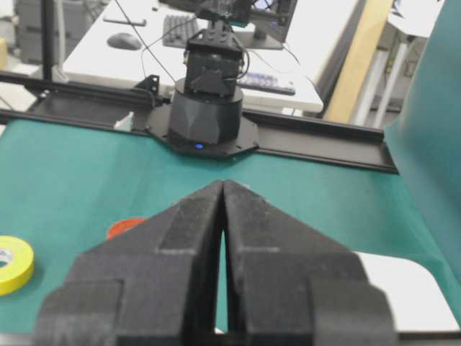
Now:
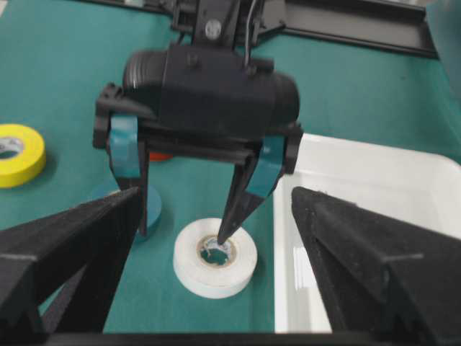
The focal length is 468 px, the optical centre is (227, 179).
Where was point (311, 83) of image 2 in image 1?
[284, 197]
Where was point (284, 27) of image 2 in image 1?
[257, 147]
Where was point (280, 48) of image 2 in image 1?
[255, 166]
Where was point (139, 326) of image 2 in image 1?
out of view
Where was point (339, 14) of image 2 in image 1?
[307, 136]
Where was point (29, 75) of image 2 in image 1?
[23, 191]
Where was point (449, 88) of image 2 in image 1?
[410, 199]
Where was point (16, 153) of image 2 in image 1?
[5, 263]
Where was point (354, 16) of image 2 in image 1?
[320, 137]
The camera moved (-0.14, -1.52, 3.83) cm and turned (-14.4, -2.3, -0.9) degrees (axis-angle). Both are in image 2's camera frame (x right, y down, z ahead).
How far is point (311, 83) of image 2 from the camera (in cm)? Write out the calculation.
Match in image 1: (284, 197)
Lens distortion: small
Without the rotation = (284, 197) rotated by (14.4, 2.3, 0.9) degrees = (305, 79)
Disparity in x = 305 - 311 = -6 px, too small to triangulate
Depth ≈ 64.9 cm
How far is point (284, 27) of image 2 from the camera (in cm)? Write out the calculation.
Match in image 1: (257, 147)
Lens distortion: small
Without the rotation = (257, 147) rotated by (14.4, 2.3, 0.9) degrees = (280, 24)
Disparity in x = 280 - 284 = -4 px, too small to triangulate
Depth ≈ 72.5 cm
